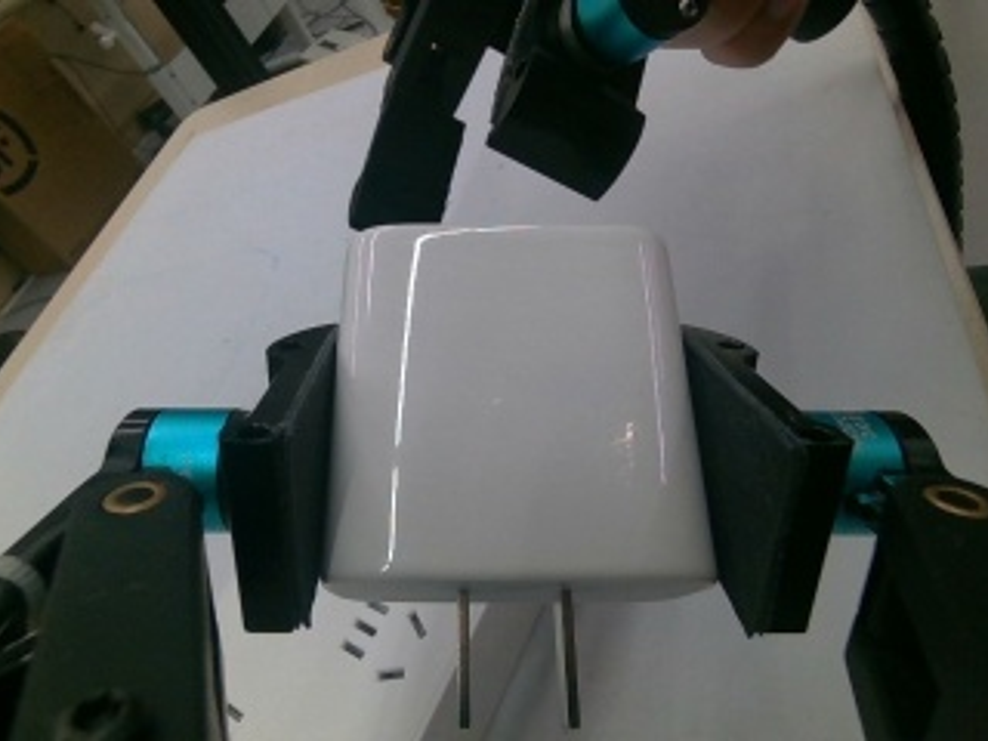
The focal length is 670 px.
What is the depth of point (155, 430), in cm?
8.5
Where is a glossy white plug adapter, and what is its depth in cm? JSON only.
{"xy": [520, 486], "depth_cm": 8.7}
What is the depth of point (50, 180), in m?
2.374
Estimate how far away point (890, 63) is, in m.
0.275
